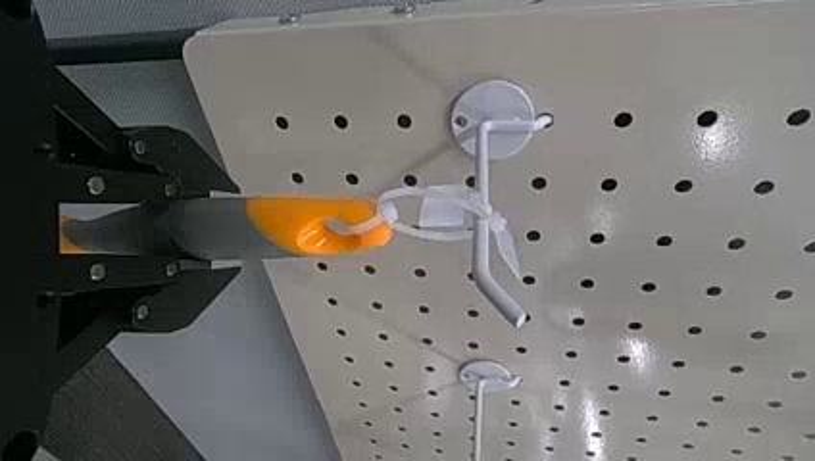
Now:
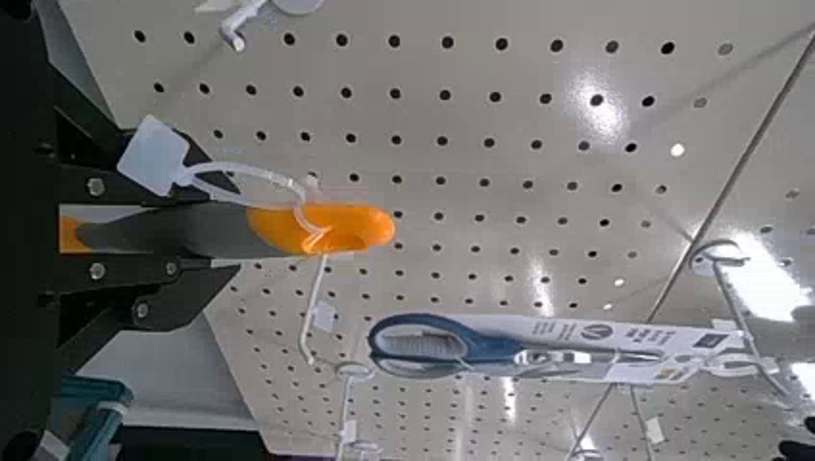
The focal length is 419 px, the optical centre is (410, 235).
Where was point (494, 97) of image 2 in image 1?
[734, 243]
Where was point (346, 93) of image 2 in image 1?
[532, 234]
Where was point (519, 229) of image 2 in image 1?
[731, 378]
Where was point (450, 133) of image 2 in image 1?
[662, 279]
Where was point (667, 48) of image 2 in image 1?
out of view
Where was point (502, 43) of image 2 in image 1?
[763, 185]
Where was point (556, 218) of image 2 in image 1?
[789, 371]
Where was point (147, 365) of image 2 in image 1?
[256, 443]
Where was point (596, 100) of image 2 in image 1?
out of view
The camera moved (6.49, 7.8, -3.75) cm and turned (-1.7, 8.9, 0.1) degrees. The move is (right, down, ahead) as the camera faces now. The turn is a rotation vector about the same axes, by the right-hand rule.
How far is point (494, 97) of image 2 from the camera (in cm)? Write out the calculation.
Match in image 1: (734, 243)
Lens distortion: small
With the camera's turn undone = (734, 243) rotated by (1.7, -8.9, -0.1) degrees = (640, 230)
Parallax in x = 640 - 494 = 146 px
Pixels from centre = 640 - 410 = 230 px
Depth = (focal length * move right - pixels from centre * move ahead) / parallax = (419 * 6.49 - 230 * (-3.75)) / 146 = (2719.31 - (-862.5)) / 146 = 3581.81 / 146 = 24.5 cm
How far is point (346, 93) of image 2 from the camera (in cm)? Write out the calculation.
Match in image 1: (532, 234)
Lens distortion: small
With the camera's turn undone = (532, 234) rotated by (1.7, -8.9, -0.1) degrees = (464, 222)
Parallax in y = 222 - 93 = 129 px
Pixels from centre = 222 - 235 = -13 px
Depth = (focal length * move down - pixels from centre * move ahead) / parallax = (419 * 7.8 - (-13) * (-3.75)) / 129 = (3268.2 - 48.75) / 129 = 3219.45 / 129 = 25.0 cm
